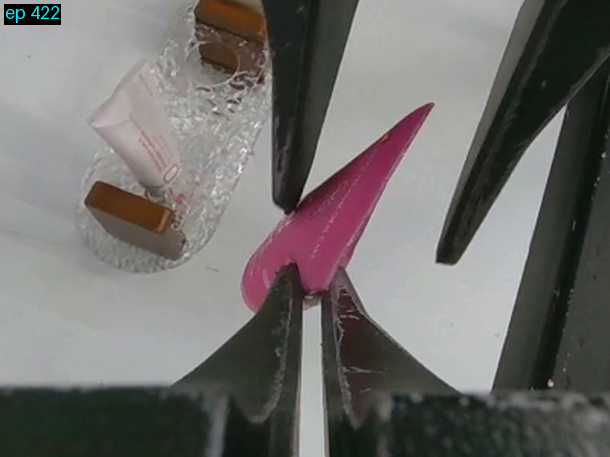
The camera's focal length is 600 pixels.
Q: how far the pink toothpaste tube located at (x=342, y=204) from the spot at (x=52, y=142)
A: Roughly 43.4 cm.
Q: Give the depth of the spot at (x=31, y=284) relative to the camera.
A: Roughly 46.8 cm.
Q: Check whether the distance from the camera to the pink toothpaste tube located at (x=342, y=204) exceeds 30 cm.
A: No.
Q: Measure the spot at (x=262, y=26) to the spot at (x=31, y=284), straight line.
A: Roughly 26.8 cm.
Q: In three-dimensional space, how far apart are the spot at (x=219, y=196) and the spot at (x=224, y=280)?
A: Roughly 7.0 cm.
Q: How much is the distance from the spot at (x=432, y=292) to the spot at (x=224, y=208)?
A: Roughly 18.3 cm.
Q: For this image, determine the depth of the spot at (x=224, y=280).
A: Roughly 47.9 cm.
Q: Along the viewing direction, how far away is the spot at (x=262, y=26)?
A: Roughly 45.8 cm.
